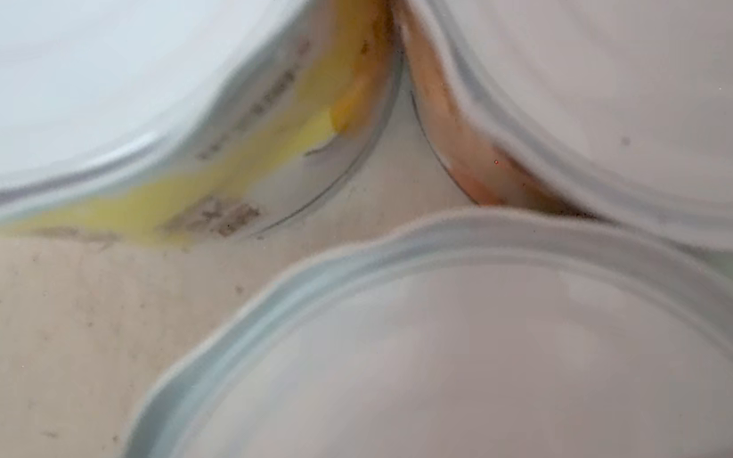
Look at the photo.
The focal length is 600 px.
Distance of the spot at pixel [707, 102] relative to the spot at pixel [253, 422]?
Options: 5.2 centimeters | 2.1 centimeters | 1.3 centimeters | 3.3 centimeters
5.2 centimeters
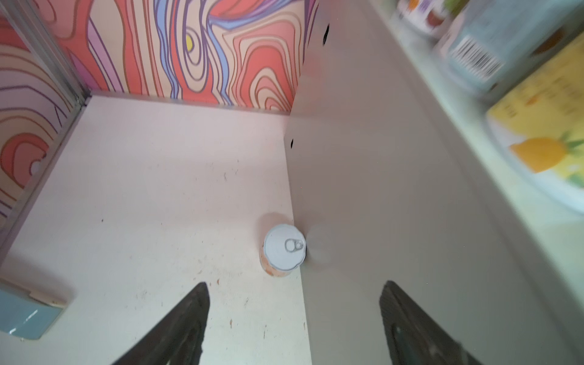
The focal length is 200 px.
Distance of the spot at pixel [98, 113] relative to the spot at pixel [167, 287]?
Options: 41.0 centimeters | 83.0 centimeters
41.0 centimeters
